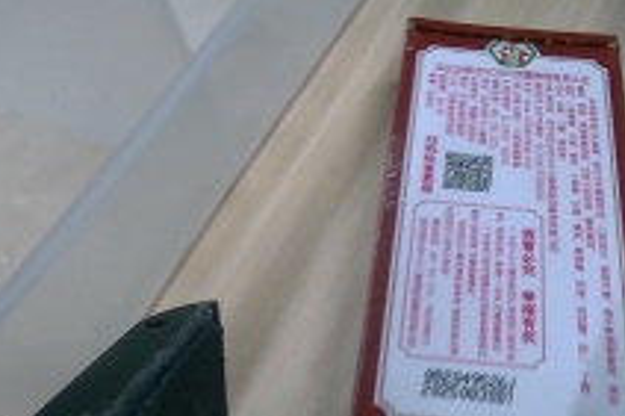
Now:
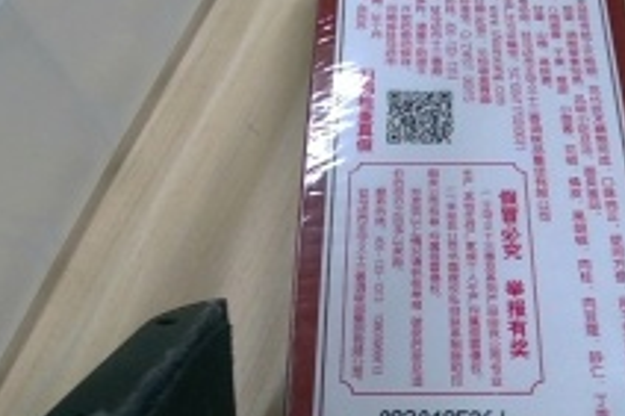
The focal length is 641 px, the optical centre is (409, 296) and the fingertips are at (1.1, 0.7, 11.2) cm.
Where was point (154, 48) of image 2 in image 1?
[270, 108]
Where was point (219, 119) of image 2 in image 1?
[310, 164]
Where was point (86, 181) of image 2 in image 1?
[210, 202]
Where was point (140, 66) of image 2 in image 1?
[260, 120]
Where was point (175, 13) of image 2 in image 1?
[288, 84]
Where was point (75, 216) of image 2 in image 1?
[200, 224]
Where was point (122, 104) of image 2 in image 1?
[244, 147]
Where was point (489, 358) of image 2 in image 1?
[507, 341]
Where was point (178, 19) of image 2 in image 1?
[289, 88]
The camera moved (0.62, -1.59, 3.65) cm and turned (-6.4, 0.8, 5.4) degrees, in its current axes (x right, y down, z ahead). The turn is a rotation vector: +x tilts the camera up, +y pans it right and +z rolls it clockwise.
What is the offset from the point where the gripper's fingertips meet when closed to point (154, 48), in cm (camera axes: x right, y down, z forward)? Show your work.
In image 1: (270, 108)
Lens distortion: small
Without the rotation = (270, 108) rotated by (6.4, -0.8, -5.4) degrees = (234, 42)
Disparity in x = 234 - 154 = 80 px
Pixels from centre = 234 - 409 = -175 px
Depth = (focal length · move right - pixels from centre · move ahead) / disparity = (641 · 0.62 - (-175) · 3.65) / 80 = (397.42 - (-638.75)) / 80 = 1036.17 / 80 = 13.0 cm
Right of the camera = (x - centre x) · depth / focal length = (154 - 409) · 13.0 / 641 = -5.2 cm
Down from the camera = (y - centre y) · depth / focal length = (48 - 296) · 13.0 / 641 = -5.0 cm
Offset = (right, down, depth) - fingertips = (-5.2, -5.0, 13.0) - (1.1, 0.7, 11.2) = (-6.3, -5.7, 1.8) cm
Is that point where the fingertips would close? no
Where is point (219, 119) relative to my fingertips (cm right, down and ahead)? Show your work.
In image 1: (310, 164)
Lens distortion: small
Without the rotation = (310, 164) rotated by (6.4, -0.8, -5.4) degrees = (282, 98)
Disparity in x = 282 - 219 = 63 px
Pixels from centre = 282 - 409 = -127 px
Depth = (focal length · move right - pixels from centre · move ahead) / disparity = (641 · 0.62 - (-127) · 3.65) / 63 = (397.42 - (-463.55)) / 63 = 860.97 / 63 = 13.7 cm
Right of the camera = (x - centre x) · depth / focal length = (219 - 409) · 13.7 / 641 = -4.1 cm
Down from the camera = (y - centre y) · depth / focal length = (119 - 296) · 13.7 / 641 = -3.8 cm
Offset = (right, down, depth) - fingertips = (-4.1, -3.8, 13.7) - (1.1, 0.7, 11.2) = (-5.2, -4.5, 2.5) cm
Is that point where the fingertips would close? no
